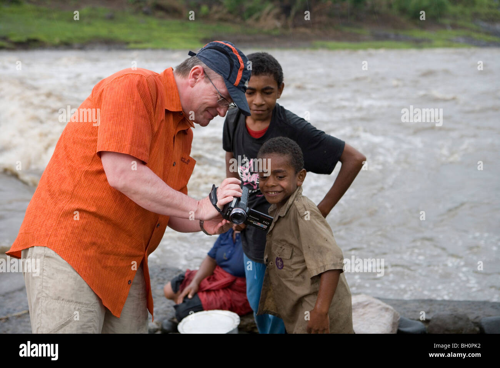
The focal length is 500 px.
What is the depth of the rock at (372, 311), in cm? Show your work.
Edges: (352, 315), (399, 315)
True span ≈ 36.1 cm
Span in pixels = 399 - 352 = 47 px
Distance = focal length * true span / span in pixels = 500 * 36.1 / 47 = 384.0 cm
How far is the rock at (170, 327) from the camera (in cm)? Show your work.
Edges: (160, 326), (177, 326)
True span ≈ 13.2 cm
Span in pixels = 177 - 160 = 17 px
Distance = focal length * true span / span in pixels = 500 * 13.2 / 17 = 388.2 cm
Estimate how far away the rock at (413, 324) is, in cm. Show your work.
Edges: (397, 326), (426, 327)
True span ≈ 22.3 cm
Span in pixels = sqrt((426 - 397)^2 + (327 - 326)^2) = 29 px
Distance = focal length * true span / span in pixels = 500 * 22.3 / 29 = 384.5 cm
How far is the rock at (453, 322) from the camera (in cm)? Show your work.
Edges: (426, 328), (479, 328)
True span ≈ 39.9 cm
Span in pixels = 479 - 426 = 53 px
Distance = focal length * true span / span in pixels = 500 * 39.9 / 53 = 376.4 cm
